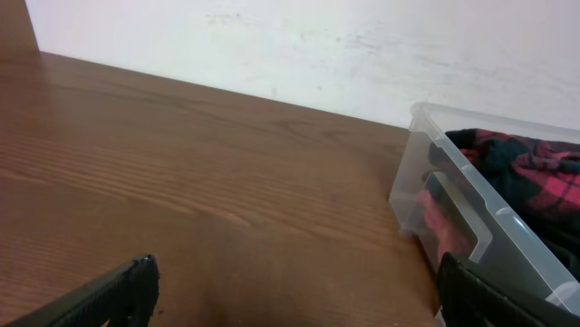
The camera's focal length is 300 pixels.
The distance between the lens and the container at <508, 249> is 19.8 cm.
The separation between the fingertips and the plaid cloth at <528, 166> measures 23.5 cm.
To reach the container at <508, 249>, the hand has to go right.
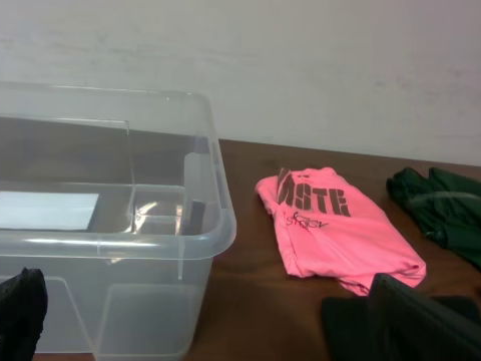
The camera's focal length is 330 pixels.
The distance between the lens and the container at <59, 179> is 42.9 cm.
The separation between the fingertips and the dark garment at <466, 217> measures 43.5 cm.
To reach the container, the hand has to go left.
